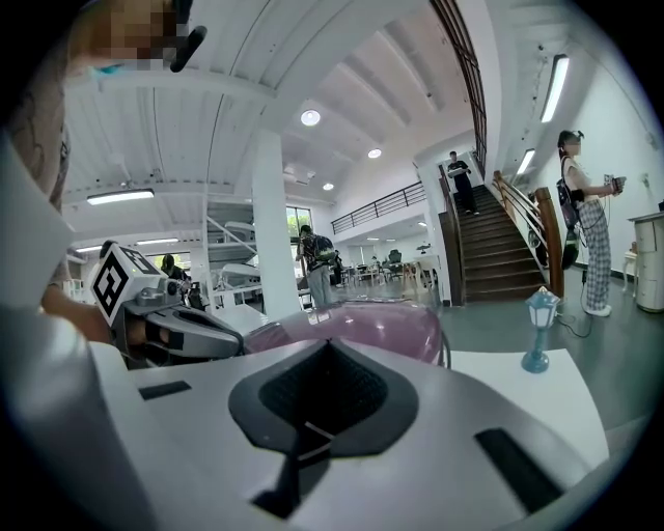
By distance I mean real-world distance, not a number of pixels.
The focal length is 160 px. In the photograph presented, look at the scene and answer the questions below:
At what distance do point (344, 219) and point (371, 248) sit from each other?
214.9 centimetres

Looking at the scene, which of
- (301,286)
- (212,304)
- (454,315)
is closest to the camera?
(212,304)

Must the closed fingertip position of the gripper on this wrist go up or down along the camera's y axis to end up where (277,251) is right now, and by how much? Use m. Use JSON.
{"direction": "up", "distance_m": 0.156}

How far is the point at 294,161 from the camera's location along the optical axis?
6.005 metres

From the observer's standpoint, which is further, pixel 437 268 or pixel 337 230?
pixel 337 230

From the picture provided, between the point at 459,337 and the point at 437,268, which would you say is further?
the point at 437,268

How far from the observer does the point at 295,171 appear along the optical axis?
610.2cm

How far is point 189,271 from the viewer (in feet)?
14.810

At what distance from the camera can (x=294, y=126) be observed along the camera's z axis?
4.195 m

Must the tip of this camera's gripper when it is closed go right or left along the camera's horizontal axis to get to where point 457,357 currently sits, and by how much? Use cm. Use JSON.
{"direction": "right", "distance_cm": 38.2}

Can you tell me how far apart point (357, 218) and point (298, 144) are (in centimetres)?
425.4

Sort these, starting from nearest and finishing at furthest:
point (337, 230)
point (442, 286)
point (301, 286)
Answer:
1. point (442, 286)
2. point (301, 286)
3. point (337, 230)

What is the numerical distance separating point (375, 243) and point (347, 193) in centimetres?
307.3

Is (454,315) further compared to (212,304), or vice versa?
(454,315)

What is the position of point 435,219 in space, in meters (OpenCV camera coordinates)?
(1.450, -0.616, 1.919)

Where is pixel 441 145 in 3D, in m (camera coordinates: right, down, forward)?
(4.336, -4.647, 4.554)

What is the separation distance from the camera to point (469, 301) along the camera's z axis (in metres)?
1.778

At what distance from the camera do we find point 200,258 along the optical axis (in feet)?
14.953

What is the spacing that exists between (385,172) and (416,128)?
2.409 meters

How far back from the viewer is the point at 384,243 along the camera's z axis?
8078 mm

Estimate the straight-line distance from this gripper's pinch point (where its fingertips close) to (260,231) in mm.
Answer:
1385

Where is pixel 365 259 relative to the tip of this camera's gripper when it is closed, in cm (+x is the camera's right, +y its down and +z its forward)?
(184.5, -24.4, 818.7)

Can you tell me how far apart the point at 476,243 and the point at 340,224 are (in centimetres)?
657.3

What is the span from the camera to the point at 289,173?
6.018 m

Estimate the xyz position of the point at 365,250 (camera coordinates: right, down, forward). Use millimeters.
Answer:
(1845, -696, 8316)

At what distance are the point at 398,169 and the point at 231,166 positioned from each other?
6565 mm

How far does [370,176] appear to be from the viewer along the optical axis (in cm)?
689.3
